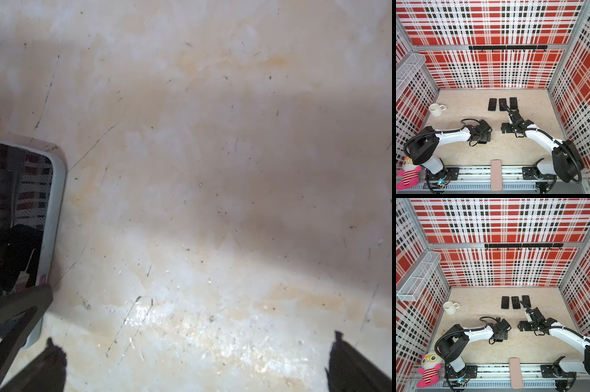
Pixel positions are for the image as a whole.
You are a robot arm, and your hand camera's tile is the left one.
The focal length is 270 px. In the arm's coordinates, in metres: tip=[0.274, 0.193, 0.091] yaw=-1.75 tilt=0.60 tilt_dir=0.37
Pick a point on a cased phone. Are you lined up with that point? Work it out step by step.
Cased phone: pixel (13, 218)
Where the gripper would land if lowered vertically: (236, 303)
Gap right in the image: about -0.182 m
Gap up in the image: about 0.050 m
Image right, in the arm's axes = (cos(yaw), sin(yaw)) = (cos(-1.75), sin(-1.75)) = (-0.178, -0.984)
Image up, in the arm's axes = (-sin(yaw), cos(yaw)) = (0.984, -0.178)
Move = gap right * image right + gap up * image up = -0.182 * (-0.178, -0.984) + 0.050 * (0.984, -0.178) = (0.082, 0.170) m
New position = tip + move = (0.274, 0.193) + (0.082, 0.170) = (0.356, 0.363) m
Length of the move = sqrt(0.082^2 + 0.170^2) = 0.189 m
Lined up (within 0.02 m)? 0.189 >= 0.02, so no
